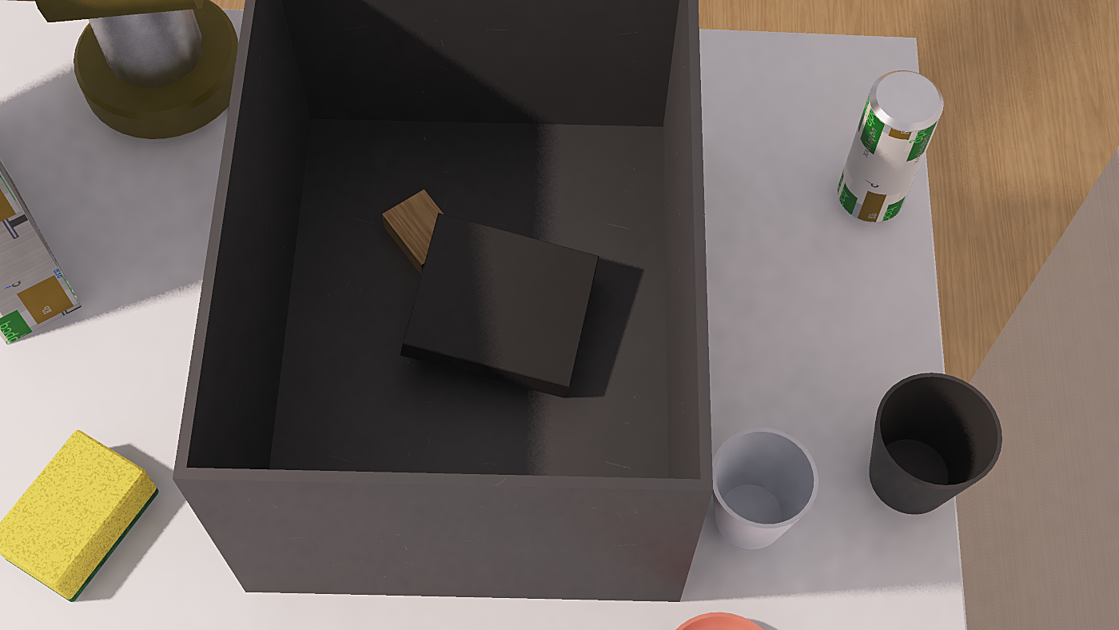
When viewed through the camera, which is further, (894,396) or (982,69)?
(982,69)

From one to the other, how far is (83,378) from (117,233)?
0.410 feet

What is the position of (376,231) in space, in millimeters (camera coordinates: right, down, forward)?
(-143, -65, 1125)

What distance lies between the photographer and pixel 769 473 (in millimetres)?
1012

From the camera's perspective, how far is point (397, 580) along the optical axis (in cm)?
96.2

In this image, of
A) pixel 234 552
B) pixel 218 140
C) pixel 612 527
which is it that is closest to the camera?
pixel 612 527

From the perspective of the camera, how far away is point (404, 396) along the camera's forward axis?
3.481ft

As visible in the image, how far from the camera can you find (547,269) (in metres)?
1.06

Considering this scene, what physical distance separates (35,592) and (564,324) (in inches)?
16.25

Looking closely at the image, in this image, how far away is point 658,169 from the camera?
1.15 metres

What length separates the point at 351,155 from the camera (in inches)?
45.54

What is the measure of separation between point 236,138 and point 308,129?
25.8cm

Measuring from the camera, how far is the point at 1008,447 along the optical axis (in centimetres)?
167.1

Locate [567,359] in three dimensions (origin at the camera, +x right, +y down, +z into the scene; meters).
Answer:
(0.006, 0.032, 1.041)

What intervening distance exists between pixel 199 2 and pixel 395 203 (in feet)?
0.69

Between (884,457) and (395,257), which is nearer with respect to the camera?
(884,457)

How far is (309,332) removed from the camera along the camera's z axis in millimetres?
1084

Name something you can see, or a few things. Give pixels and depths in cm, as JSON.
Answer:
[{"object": "can", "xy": [890, 145], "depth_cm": 103.9}, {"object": "sponge", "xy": [75, 515], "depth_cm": 97.8}]
